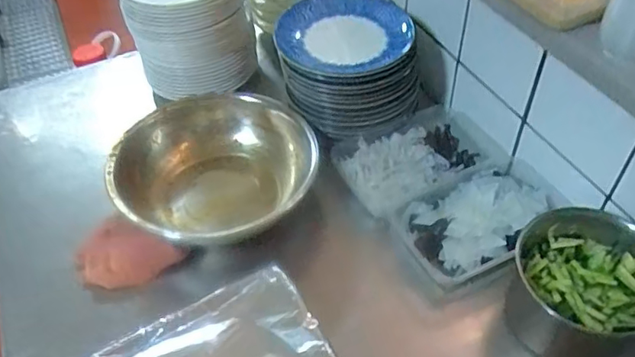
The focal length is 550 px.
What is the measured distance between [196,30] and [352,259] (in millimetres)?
434

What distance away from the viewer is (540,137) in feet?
2.464

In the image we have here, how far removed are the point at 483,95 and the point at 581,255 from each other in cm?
34.0

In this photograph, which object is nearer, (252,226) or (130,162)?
(252,226)

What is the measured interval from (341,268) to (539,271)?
0.765 ft

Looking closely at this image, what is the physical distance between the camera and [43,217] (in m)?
0.831

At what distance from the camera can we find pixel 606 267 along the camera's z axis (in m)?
0.609

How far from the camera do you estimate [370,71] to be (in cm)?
76.7

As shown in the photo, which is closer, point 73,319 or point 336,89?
point 73,319

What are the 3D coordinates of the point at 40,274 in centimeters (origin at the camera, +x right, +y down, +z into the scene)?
(-38.0, 13.3, 75.7)

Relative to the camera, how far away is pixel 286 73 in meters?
0.840

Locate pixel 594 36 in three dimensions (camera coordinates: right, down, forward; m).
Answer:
(0.293, -0.150, 0.583)

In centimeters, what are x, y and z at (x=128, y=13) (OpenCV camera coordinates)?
(-29.1, -25.5, 85.3)

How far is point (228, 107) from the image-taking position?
84.6 centimetres

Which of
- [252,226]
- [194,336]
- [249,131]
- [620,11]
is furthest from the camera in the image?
[249,131]

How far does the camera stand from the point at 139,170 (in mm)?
807

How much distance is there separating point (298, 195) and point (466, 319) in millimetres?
254

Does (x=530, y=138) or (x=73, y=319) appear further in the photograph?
(x=530, y=138)

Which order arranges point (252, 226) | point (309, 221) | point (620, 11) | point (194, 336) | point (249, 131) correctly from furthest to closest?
point (249, 131)
point (309, 221)
point (252, 226)
point (194, 336)
point (620, 11)

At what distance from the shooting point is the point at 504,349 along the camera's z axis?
2.078ft

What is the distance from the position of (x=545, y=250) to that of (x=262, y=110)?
0.441m

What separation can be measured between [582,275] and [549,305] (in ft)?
0.187

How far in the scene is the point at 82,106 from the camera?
0.985m
